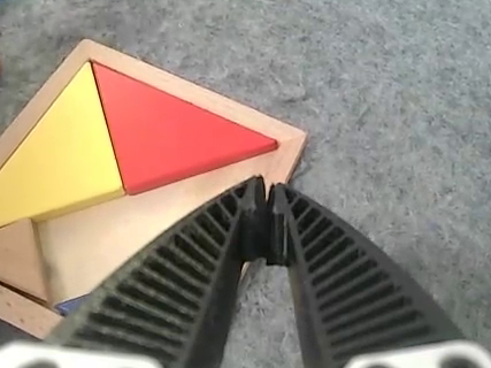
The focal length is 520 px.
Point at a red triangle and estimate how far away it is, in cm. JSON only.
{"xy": [168, 139], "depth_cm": 23.3}
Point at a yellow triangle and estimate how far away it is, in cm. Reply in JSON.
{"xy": [62, 168], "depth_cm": 22.2}
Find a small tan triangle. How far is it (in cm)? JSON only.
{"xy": [4, 254], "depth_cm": 20.3}
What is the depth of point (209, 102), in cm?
24.5
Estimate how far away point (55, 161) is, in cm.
22.3
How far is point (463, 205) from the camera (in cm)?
24.3
